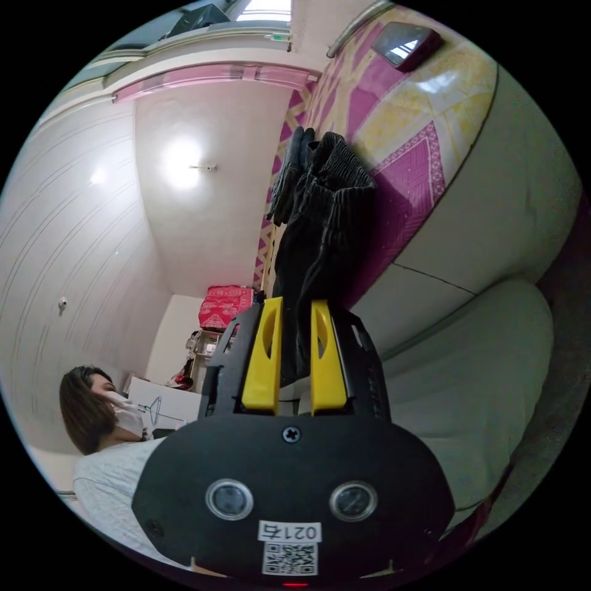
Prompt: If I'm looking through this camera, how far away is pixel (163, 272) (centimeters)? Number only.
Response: 288.6

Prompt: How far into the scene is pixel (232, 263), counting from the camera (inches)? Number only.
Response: 113.4

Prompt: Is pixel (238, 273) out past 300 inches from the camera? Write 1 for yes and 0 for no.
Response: 0

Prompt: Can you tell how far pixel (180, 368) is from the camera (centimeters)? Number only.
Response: 274.7

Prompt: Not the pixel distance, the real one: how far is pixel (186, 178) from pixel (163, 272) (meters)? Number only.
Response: 2.070

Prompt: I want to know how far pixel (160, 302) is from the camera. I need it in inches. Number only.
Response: 117.4

